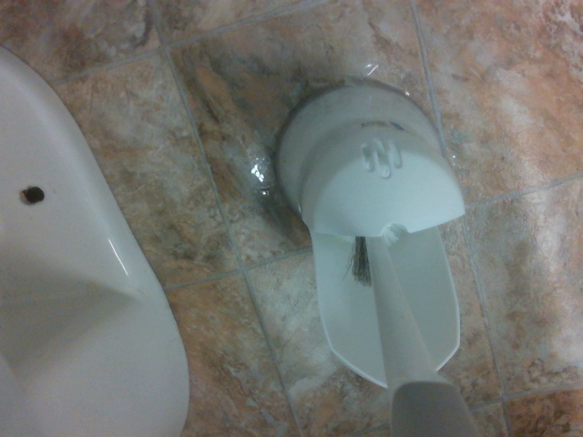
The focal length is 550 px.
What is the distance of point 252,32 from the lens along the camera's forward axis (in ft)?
1.408

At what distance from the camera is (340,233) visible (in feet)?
0.992

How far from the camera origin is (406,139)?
31.5 centimetres

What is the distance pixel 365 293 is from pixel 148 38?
257 millimetres

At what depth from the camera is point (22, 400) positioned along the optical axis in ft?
1.137

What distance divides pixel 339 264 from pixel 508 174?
0.177 m

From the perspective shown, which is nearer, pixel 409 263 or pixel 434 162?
pixel 434 162

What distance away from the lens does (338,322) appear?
356 mm

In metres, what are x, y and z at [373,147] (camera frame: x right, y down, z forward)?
(0.045, -0.036, 0.308)

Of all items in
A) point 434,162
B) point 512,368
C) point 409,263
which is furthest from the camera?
point 512,368

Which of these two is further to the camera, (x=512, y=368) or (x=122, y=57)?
(x=512, y=368)

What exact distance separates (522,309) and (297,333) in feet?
0.654

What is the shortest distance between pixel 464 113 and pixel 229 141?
0.190 m

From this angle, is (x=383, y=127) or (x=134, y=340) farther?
(x=134, y=340)

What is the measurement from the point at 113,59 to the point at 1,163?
0.123m

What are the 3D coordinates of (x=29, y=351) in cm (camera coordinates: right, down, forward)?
(-18.3, 9.7, 38.8)

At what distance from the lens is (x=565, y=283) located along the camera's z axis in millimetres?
480

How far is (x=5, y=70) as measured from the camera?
1.399ft

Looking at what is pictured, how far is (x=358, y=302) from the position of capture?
36.5 centimetres

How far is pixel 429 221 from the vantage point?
0.951 ft

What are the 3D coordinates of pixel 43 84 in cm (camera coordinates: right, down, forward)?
(-19.9, -10.3, 44.5)

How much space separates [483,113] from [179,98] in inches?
9.52

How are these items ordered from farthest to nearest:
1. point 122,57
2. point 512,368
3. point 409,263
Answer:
point 512,368, point 122,57, point 409,263
